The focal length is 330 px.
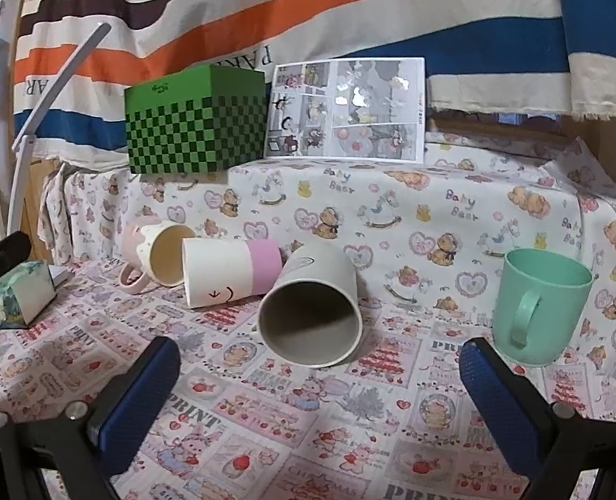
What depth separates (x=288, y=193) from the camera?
14.75 inches

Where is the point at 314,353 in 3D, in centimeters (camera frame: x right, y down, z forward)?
(0.6, 9.3, 28.6)

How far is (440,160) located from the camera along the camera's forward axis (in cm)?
39.1

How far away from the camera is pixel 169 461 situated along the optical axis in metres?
0.169

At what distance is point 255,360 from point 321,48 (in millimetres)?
428

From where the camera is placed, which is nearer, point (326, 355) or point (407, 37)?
point (326, 355)

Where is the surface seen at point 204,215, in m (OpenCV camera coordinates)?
(-0.141, -0.046, 0.434)

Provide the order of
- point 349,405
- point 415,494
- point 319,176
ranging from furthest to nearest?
point 319,176 → point 349,405 → point 415,494

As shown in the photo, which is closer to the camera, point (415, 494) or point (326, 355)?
point (415, 494)

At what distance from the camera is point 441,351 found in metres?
0.280

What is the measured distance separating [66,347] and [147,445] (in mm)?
171

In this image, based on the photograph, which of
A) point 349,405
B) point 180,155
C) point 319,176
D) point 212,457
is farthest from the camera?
point 180,155

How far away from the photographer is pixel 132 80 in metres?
0.455

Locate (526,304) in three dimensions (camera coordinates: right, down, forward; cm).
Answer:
(16.0, 4.1, 20.4)

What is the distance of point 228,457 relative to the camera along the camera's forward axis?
0.585 ft

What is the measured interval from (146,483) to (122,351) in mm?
156

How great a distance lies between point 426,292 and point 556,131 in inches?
11.74

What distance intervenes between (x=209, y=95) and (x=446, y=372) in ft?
1.245

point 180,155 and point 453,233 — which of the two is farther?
point 180,155

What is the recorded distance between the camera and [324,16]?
15.55 inches

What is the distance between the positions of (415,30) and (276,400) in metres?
0.465

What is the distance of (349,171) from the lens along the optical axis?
345 millimetres

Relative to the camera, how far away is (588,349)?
0.909ft
